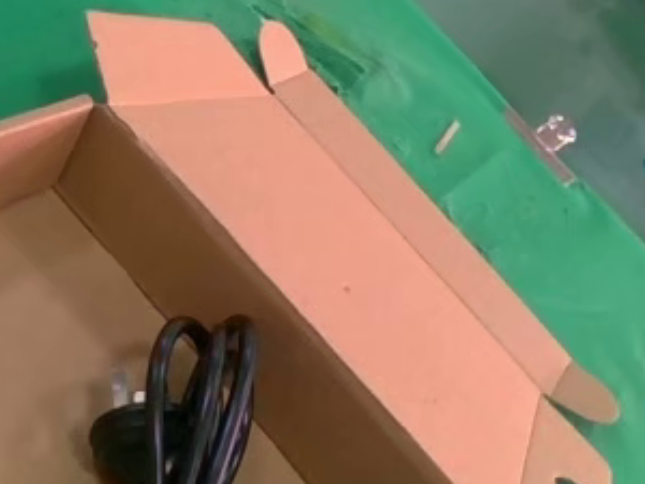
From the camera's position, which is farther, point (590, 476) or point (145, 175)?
point (590, 476)

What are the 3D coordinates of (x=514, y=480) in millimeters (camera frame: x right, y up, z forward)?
(81, -101, 361)

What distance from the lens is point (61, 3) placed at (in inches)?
17.21

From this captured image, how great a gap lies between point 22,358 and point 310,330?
10.8 cm

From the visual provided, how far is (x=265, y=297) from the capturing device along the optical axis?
32.8cm

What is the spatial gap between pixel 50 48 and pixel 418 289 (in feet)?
0.728

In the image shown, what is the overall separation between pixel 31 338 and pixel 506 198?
1.203ft

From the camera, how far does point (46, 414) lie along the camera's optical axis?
29.4 cm

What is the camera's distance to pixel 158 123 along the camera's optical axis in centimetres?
35.4

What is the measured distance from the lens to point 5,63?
38.8cm

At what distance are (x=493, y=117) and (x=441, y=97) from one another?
0.052 m

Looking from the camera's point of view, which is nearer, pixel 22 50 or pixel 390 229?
pixel 22 50

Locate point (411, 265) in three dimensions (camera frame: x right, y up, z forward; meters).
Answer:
(0.047, -0.013, 0.458)

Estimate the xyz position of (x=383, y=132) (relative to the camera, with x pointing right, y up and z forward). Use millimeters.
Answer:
(38, 70, 543)

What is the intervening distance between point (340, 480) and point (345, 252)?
0.371 ft

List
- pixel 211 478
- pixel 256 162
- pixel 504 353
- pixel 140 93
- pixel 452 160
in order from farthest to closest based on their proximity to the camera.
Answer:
pixel 452 160 → pixel 504 353 → pixel 256 162 → pixel 140 93 → pixel 211 478

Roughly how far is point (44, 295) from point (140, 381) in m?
0.051

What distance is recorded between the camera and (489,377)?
16.76 inches

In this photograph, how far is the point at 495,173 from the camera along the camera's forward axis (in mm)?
596

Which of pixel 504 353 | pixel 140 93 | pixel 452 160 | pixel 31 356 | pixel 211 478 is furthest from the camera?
pixel 452 160

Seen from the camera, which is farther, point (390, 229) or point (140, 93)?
point (390, 229)

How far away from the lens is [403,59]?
616 millimetres

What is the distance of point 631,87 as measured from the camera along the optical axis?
137.48 inches
